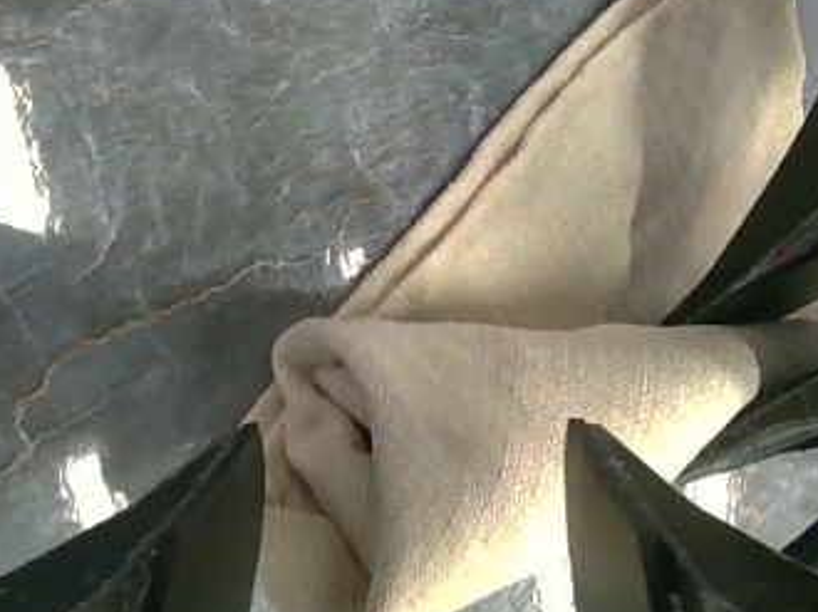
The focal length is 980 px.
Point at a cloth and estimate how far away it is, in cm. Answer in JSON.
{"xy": [417, 410], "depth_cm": 16.4}
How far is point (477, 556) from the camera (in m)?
0.16
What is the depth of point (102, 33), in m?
0.14
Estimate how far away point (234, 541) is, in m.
0.12
